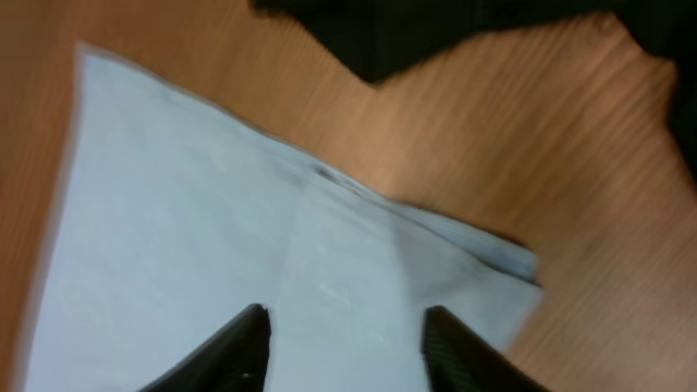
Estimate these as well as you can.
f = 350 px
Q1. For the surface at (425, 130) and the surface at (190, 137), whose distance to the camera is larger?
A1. The surface at (190, 137) is the farther one.

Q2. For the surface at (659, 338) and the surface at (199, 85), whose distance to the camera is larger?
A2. The surface at (199, 85) is the farther one.

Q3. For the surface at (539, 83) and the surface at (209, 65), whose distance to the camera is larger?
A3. The surface at (209, 65) is the farther one.

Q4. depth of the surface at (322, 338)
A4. That's 0.258 metres.

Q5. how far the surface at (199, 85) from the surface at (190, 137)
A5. approx 0.041 metres

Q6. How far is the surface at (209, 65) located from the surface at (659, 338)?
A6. Just about 0.341 metres.

